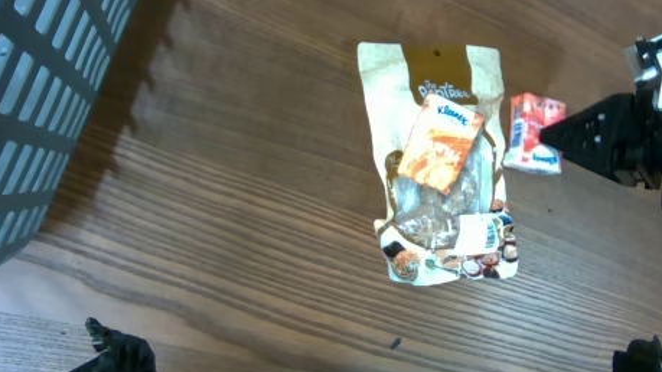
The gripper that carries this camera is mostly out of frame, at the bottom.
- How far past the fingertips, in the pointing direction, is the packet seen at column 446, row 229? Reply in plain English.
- Approx. 12.0 in.
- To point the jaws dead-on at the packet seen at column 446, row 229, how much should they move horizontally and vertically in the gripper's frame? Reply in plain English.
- The gripper should go 2.1 in to the right and 5.5 in down.
